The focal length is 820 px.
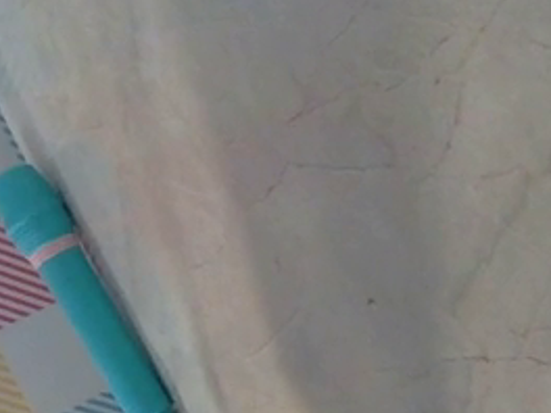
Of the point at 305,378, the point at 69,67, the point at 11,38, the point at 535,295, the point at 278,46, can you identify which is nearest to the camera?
the point at 535,295

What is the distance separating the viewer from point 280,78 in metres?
0.29

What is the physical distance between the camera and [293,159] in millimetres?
305

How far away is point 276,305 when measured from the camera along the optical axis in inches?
14.45

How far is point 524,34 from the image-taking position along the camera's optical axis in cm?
19.8

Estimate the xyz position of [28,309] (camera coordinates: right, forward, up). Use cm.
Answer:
(-21.0, 68.3, -8.8)

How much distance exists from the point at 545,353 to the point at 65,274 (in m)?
0.40

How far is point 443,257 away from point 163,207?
8.26 inches

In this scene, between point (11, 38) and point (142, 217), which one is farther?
point (11, 38)

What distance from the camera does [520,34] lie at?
0.20m

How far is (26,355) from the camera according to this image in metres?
0.67

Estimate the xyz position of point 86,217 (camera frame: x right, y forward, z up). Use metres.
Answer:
(-0.130, 0.561, -0.009)

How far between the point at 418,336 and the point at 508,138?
0.307 ft

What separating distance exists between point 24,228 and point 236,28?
0.32 meters

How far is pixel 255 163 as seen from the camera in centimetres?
33.2

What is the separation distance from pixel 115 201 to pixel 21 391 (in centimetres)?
25.9

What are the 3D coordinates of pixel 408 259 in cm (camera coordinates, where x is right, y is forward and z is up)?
(4.3, 27.0, -1.8)

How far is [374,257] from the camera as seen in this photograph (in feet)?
0.94

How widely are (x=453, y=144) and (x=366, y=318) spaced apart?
98mm

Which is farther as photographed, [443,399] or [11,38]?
[11,38]

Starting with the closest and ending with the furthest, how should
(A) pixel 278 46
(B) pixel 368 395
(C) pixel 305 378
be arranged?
(A) pixel 278 46
(B) pixel 368 395
(C) pixel 305 378

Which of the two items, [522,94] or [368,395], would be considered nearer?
[522,94]

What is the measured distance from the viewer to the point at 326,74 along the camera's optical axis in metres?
0.27
